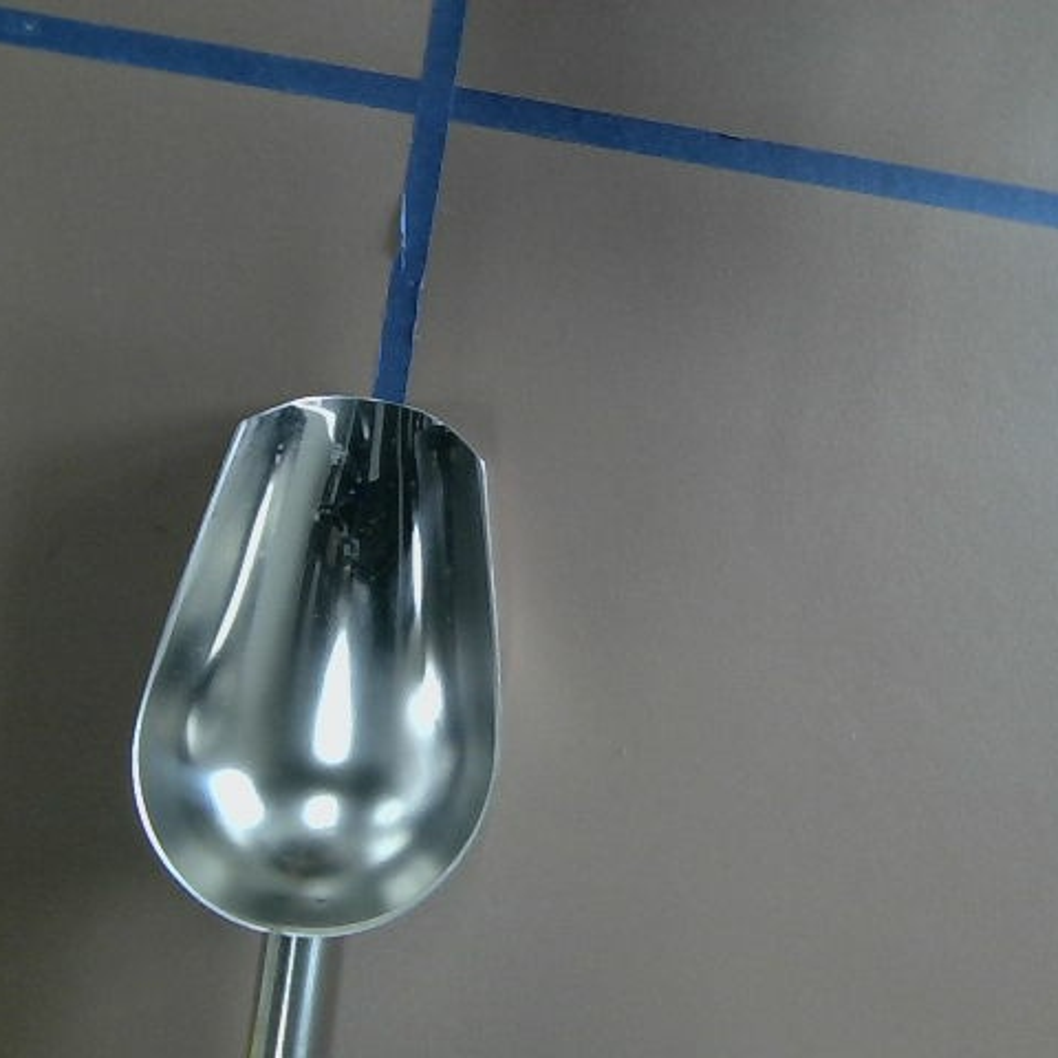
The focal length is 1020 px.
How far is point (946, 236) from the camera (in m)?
0.313
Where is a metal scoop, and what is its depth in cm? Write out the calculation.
Pixel: (316, 737)
Endpoints: (149, 685), (493, 771)
Size in the image = √((493 − 149)² + (771 − 685)²) = 355 px
Actual size ≈ 9.8 cm
Distance from the camera = focal length × actual size / size in the image = 1020 × 9.8 / 355 = 28.2 cm
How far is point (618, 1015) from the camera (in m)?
0.333
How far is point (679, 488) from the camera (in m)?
0.317
